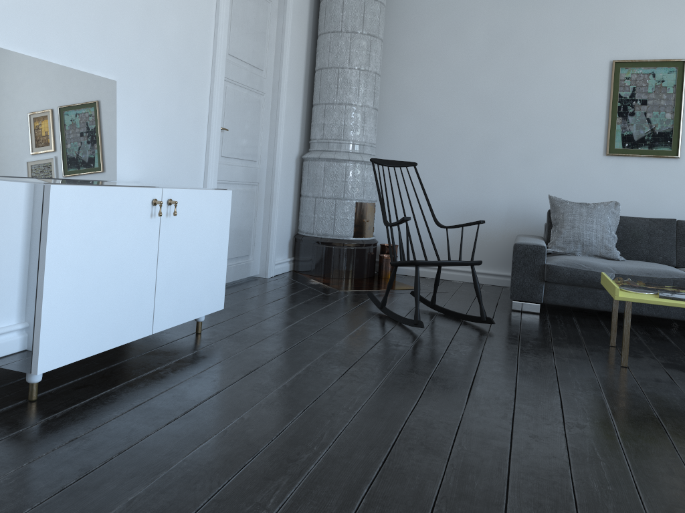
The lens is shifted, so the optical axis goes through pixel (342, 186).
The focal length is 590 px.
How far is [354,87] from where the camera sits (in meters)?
5.12

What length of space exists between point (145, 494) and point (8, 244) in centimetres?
96

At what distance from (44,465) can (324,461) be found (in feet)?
2.46

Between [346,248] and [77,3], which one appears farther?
[346,248]

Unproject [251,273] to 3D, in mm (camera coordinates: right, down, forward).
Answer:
(-722, 696, 4695)

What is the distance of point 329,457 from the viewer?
1.71 meters

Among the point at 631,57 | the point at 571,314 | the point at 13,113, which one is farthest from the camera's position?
the point at 631,57

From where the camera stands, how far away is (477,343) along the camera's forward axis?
316cm

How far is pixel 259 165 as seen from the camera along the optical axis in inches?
186

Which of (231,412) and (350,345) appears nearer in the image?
(231,412)

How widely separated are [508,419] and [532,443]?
7.4 inches

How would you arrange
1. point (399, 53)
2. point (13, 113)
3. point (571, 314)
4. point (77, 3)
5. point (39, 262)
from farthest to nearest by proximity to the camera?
1. point (399, 53)
2. point (571, 314)
3. point (77, 3)
4. point (13, 113)
5. point (39, 262)

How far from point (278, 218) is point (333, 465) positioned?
3408mm

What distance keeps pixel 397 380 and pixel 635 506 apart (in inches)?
41.3

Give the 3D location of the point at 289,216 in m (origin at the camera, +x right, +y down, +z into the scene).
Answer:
(-0.47, 0.26, 5.21)

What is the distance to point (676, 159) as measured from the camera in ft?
16.0

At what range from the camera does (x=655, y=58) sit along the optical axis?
4.94m

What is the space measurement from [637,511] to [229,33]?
141 inches

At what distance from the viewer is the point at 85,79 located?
2.74 meters

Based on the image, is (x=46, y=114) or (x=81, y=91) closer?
(x=46, y=114)

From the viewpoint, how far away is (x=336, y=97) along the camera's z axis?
513 centimetres

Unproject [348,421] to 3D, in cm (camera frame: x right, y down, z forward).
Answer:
(2, 79, 199)

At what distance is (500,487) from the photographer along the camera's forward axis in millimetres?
1612
